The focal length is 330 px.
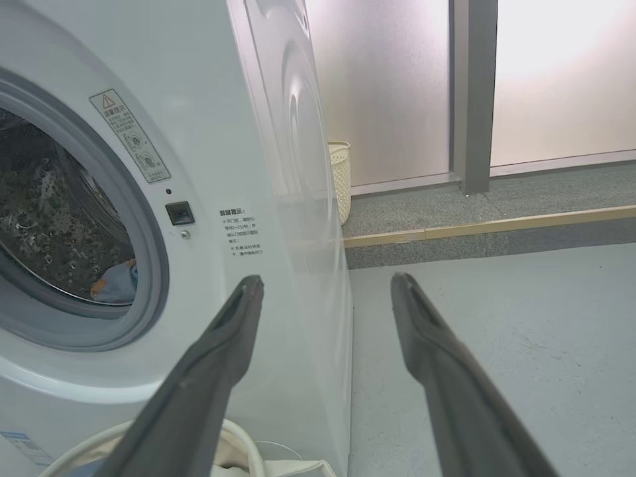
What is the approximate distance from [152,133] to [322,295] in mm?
280

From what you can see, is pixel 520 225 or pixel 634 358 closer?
pixel 634 358

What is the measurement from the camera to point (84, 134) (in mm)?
284

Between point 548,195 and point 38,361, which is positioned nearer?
point 38,361

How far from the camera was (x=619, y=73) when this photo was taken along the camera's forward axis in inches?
38.97

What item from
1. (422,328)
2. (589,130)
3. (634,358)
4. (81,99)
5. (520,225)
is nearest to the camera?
(422,328)

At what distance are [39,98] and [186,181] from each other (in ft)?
0.453

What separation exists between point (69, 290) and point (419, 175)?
3.635 feet

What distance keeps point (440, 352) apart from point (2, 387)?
2.114 ft

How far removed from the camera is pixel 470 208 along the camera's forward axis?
1.030 m

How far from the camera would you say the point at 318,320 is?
1.292 feet

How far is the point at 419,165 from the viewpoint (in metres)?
1.222

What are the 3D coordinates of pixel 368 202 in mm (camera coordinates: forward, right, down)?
(1204, 182, -133)

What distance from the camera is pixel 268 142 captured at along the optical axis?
27.4cm

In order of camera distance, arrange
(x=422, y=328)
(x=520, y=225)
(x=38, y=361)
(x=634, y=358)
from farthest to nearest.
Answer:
(x=520, y=225)
(x=634, y=358)
(x=38, y=361)
(x=422, y=328)

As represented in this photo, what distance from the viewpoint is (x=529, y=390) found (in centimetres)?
58.2

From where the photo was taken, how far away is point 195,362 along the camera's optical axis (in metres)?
0.076

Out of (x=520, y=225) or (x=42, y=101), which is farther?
(x=520, y=225)

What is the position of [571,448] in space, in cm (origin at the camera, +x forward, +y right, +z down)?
(48.1, 39.2, 32.5)

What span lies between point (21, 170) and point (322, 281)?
53.4 cm

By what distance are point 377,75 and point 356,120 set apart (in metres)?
0.165

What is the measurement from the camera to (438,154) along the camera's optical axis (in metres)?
1.197

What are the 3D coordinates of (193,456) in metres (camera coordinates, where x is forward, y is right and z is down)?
(0.061, -0.023, 0.041)
